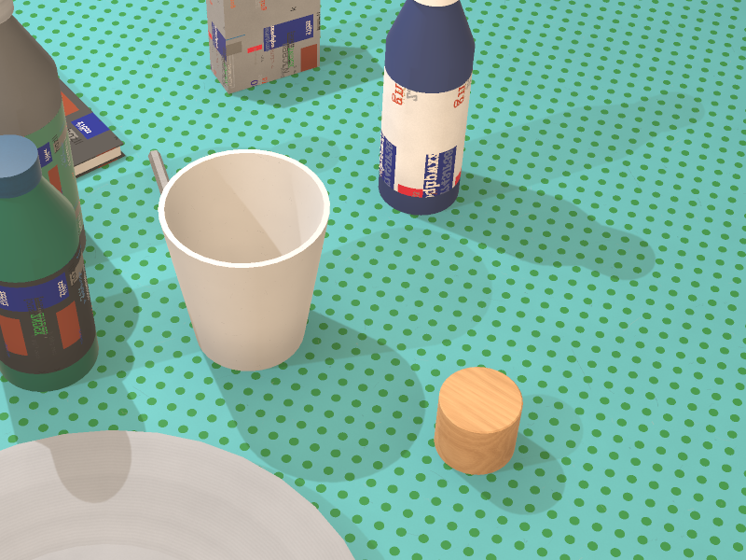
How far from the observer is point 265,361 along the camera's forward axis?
714 millimetres

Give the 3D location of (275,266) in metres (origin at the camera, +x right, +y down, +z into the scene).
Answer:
(-0.047, -0.007, 0.647)

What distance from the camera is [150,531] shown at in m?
0.64

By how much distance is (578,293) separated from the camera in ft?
2.52

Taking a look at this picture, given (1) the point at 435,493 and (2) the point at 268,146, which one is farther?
(2) the point at 268,146

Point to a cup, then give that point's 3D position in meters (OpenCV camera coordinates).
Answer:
(246, 228), at (-0.069, -0.028, 0.729)

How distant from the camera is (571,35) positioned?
3.070 ft

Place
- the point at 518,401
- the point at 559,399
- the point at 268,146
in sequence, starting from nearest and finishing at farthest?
the point at 518,401 < the point at 559,399 < the point at 268,146

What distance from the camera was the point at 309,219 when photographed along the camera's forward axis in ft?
2.30

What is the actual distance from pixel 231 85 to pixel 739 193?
33.2 cm

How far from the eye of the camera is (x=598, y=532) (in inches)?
25.89

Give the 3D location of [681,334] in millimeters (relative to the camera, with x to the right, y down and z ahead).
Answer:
(173, 31, 748)

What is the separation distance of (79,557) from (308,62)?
0.39 metres

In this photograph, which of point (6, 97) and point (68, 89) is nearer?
point (6, 97)

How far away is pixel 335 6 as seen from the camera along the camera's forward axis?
95.0 cm

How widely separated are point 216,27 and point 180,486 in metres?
0.33

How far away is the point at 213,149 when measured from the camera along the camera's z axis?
2.758 feet

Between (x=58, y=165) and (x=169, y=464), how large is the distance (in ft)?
0.58
